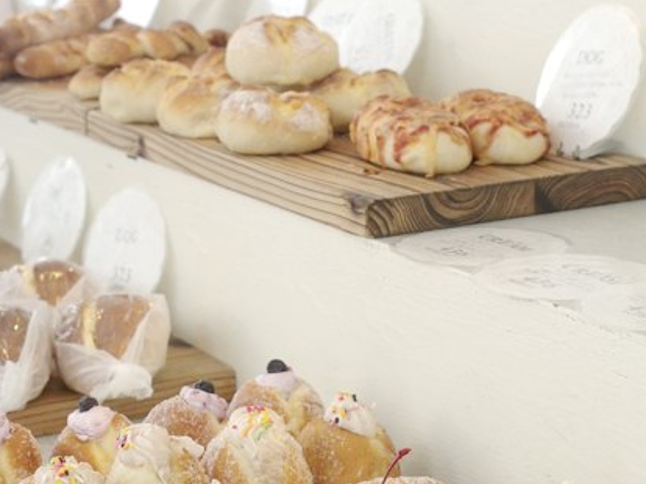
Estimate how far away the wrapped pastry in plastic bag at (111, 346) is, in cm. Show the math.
Endpoints: (53, 344), (169, 344)
Actual size ≈ 12.0 cm
Apparent size = 169 - 53 = 116 px
Focal length ≈ 1730 px
Distance = focal length × actual size / apparent size = 1730 × 12.0 / 116 = 179.0 cm
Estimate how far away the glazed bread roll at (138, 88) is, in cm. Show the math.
Endpoints: (104, 78), (185, 77)
Actual size ≈ 9.8 cm
Apparent size = √((185 - 104)² + (78 - 77)²) = 81 px
Distance = focal length × actual size / apparent size = 1730 × 9.8 / 81 = 209.3 cm
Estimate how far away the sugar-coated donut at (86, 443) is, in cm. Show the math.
Endpoints: (106, 404), (80, 463)
Actual size ≈ 5.3 cm
Apparent size = √((106 - 80)² + (463 - 404)²) = 64 px
Distance = focal length × actual size / apparent size = 1730 × 5.3 / 64 = 143.3 cm
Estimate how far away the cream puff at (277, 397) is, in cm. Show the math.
Endpoints: (243, 383), (299, 436)
Actual size ≈ 6.5 cm
Apparent size = √((299 - 243)² + (436 - 383)²) = 77 px
Distance = focal length × actual size / apparent size = 1730 × 6.5 / 77 = 146.0 cm
